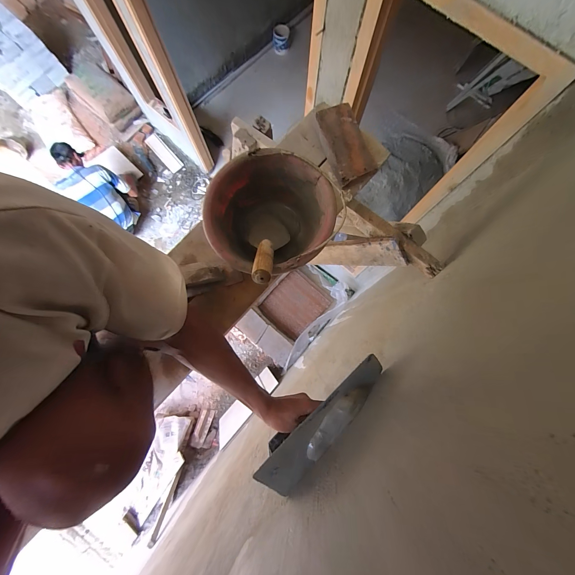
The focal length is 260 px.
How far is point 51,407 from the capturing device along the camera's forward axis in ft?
0.85

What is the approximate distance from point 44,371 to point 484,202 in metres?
1.13

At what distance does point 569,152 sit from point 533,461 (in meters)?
0.79

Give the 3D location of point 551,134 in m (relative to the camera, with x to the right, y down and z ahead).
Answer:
(0.628, -0.365, 0.630)

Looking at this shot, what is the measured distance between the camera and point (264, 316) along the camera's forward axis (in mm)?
2498

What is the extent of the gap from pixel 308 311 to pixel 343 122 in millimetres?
2074

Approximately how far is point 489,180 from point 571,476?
0.91 m

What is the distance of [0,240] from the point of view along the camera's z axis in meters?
0.17

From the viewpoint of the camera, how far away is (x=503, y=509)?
18.2 cm

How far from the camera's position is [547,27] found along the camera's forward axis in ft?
1.72

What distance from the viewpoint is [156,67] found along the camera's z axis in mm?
1945

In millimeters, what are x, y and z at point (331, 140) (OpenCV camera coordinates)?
(109, -365, 659)

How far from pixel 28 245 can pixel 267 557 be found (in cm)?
50.2

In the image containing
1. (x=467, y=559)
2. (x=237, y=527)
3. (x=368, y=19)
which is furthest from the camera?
(x=368, y=19)

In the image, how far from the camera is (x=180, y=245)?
65.7cm

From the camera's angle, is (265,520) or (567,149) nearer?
(265,520)

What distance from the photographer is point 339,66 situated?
88.6 centimetres

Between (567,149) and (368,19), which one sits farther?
(368,19)

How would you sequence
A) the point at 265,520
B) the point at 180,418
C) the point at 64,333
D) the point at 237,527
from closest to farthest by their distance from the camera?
the point at 64,333 < the point at 265,520 < the point at 237,527 < the point at 180,418

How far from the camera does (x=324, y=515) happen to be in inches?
13.75

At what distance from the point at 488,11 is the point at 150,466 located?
314.8 centimetres

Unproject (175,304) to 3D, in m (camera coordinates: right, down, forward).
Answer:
(-0.161, 0.025, 0.382)

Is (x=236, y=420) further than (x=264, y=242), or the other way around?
(x=236, y=420)
